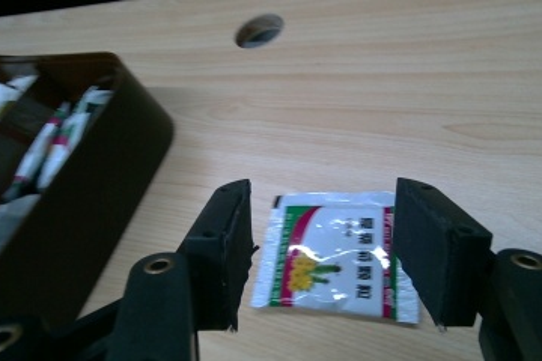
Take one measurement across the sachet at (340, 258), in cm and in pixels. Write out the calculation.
True size: about 6.6 cm
Edge pixels: (335, 311), (348, 193)
Size in pixels = sqrt((348 - 335)^2 + (311 - 193)^2) = 119 px
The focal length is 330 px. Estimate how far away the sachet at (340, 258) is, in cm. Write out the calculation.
Depth = focal length * true size / size in pixels = 330 * 6.6 / 119 = 18.3 cm
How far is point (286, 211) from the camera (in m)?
0.20
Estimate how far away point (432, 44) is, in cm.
23.8
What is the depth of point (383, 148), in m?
0.21
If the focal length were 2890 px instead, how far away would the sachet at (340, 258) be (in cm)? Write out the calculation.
Depth = focal length * true size / size in pixels = 2890 * 6.6 / 119 = 160.3 cm
